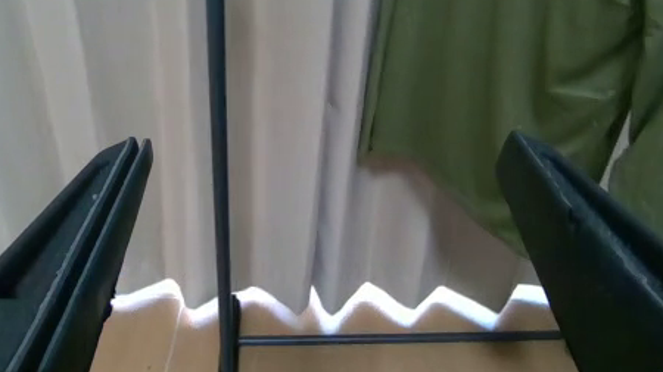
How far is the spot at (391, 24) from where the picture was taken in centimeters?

72.8cm

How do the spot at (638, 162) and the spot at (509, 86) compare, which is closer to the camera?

the spot at (638, 162)

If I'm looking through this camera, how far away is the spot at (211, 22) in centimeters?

55.1cm

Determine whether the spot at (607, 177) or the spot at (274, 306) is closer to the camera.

the spot at (607, 177)

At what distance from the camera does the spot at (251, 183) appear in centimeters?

94.1cm

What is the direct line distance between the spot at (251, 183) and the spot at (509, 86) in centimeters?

50.9cm

